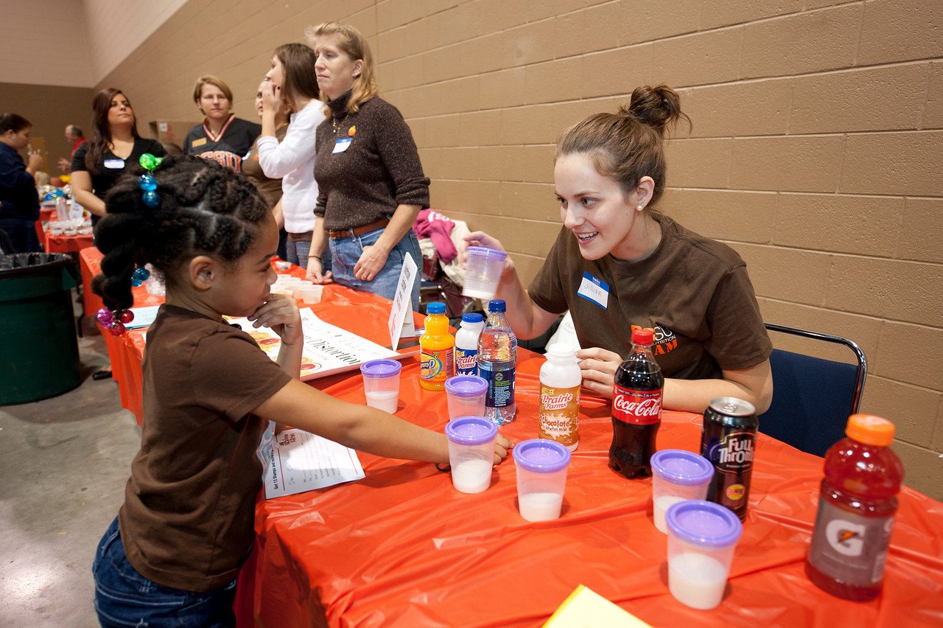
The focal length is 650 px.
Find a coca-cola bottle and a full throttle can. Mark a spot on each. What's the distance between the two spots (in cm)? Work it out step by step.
Coca-cola bottle: pixel (636, 408), depth ≈ 91.7 cm
Full throttle can: pixel (730, 451), depth ≈ 80.3 cm
Difference in the image plane ≈ 9.4 cm
Depth difference = 91.7 − 80.3 = 11.4 cm
Distance = √(difference in the image plane² + depth difference²) = √(9.4² + 11.4²) = 14.8 cm
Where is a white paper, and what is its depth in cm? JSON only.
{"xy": [322, 345], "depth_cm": 151.9}
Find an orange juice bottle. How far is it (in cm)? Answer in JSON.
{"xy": [436, 349], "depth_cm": 126.4}
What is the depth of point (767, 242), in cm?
197.9
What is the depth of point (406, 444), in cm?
95.4
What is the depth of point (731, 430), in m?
0.79
